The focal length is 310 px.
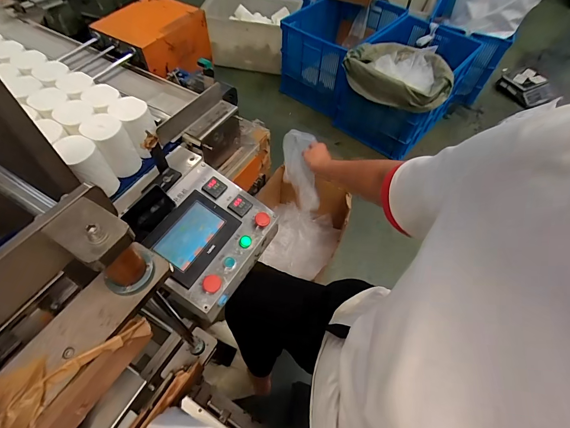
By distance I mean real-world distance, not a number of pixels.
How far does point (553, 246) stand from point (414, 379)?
0.14m

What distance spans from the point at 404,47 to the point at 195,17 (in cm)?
161.5

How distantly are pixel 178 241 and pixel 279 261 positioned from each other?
80.3cm

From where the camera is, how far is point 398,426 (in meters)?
0.24

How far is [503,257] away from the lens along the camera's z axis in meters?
0.21

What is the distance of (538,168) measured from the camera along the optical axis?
0.20m

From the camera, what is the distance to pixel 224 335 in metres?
1.22

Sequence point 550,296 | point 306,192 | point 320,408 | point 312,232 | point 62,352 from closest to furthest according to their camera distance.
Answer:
1. point 550,296
2. point 62,352
3. point 320,408
4. point 306,192
5. point 312,232

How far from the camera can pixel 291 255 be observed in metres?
1.45

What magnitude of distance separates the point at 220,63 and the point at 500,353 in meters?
2.71

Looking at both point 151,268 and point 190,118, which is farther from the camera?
point 190,118

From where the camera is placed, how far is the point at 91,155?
0.68 m

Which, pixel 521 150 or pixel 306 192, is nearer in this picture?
pixel 521 150

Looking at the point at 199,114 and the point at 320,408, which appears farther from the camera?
the point at 199,114

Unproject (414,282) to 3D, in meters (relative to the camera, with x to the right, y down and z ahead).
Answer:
(0.115, 0.061, 0.278)

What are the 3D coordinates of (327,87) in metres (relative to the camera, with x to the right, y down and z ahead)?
(0.305, -0.903, 2.229)

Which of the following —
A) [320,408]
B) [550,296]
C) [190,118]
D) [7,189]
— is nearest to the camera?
[550,296]

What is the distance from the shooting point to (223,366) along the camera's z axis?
45.26 inches

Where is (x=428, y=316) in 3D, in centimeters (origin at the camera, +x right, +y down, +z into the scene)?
(11.3, 8.1, 24.6)

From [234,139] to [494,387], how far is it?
946mm

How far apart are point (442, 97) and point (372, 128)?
0.44 metres

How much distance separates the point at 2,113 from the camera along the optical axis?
406 millimetres

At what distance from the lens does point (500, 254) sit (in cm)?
21.3
